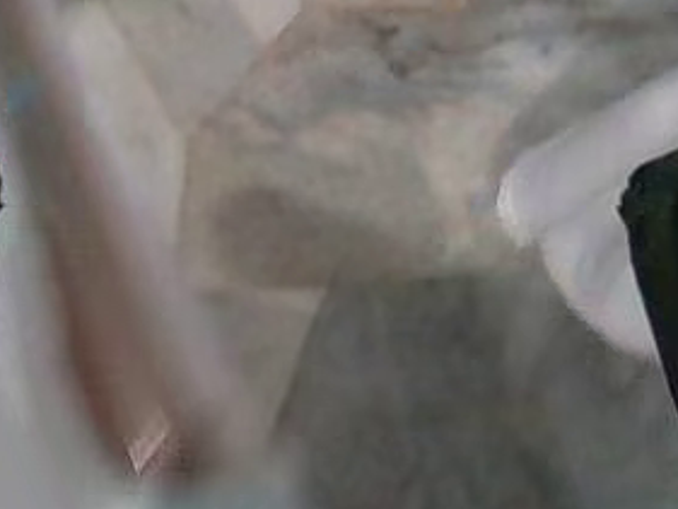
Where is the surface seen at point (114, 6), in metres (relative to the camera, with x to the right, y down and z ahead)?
(-0.217, -0.240, 0.912)

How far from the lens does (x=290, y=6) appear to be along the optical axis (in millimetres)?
981

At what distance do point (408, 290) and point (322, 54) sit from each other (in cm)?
25.3

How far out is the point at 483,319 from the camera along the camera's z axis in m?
0.941

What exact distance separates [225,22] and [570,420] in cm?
49.8

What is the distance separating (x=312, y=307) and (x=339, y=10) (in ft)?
1.056

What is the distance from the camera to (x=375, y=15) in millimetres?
1016

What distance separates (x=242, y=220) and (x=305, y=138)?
110 mm

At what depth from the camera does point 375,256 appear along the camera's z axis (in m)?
0.923

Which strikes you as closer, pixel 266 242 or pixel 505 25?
pixel 266 242

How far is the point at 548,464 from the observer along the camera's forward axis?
3.009 feet

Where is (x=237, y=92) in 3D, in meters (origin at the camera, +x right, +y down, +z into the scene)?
(-0.098, -0.156, 0.928)

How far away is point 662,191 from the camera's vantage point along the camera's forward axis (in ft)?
0.323

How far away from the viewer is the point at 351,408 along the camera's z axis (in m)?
0.868

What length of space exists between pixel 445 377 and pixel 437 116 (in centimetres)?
26.6

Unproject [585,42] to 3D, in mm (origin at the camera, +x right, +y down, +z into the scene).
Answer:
(273, -239, 1106)

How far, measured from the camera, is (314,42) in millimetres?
978

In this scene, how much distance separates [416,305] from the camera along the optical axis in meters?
0.922

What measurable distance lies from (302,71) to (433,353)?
0.982ft
